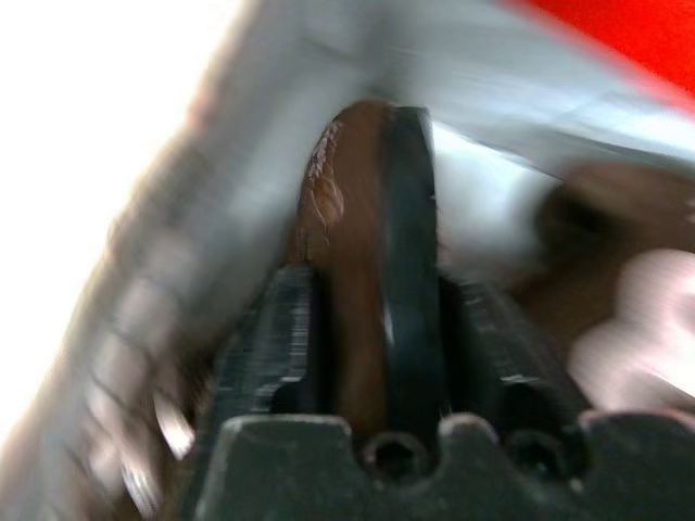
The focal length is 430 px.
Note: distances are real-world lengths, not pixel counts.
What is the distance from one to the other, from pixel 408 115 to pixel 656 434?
6.5 cm

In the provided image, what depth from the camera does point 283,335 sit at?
0.068 metres

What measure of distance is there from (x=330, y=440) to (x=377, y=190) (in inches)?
1.68

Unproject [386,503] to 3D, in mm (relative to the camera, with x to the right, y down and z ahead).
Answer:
(5, 28, 48)

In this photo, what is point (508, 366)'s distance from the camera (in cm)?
6.3

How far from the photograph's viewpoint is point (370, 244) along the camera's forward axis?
74mm

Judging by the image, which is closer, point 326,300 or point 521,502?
point 521,502

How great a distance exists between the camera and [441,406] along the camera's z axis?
6.7cm

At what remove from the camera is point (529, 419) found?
61mm

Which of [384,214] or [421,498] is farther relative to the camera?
[384,214]

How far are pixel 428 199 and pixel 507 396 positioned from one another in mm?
38

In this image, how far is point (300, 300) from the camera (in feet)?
0.246

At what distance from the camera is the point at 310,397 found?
63 millimetres

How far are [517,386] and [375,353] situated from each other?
0.021m

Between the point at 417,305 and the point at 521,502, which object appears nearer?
the point at 521,502

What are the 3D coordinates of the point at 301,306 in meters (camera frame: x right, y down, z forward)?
(-0.007, 0.008, 0.073)

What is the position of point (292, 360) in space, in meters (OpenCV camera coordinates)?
(-0.007, 0.015, 0.063)

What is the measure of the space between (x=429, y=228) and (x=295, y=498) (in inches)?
1.93

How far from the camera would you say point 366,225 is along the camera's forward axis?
0.076 meters

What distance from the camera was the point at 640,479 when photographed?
48mm
